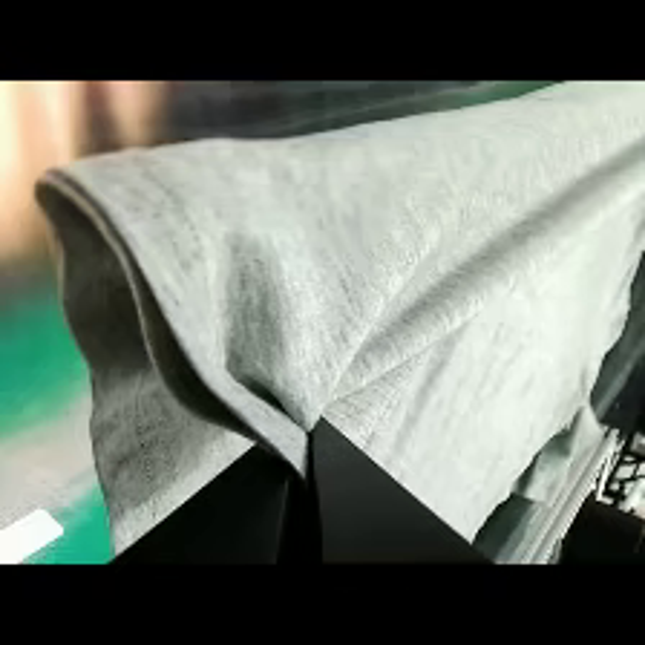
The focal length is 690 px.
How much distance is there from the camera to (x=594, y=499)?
0.82 m

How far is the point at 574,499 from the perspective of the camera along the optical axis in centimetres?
80.4

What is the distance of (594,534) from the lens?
30.62 inches

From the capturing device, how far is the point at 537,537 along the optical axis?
74.2cm

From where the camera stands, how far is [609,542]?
2.520 ft

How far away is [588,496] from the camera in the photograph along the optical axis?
82.3 centimetres

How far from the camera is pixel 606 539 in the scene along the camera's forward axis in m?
0.77

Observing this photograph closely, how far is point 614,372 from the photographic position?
2.841 ft
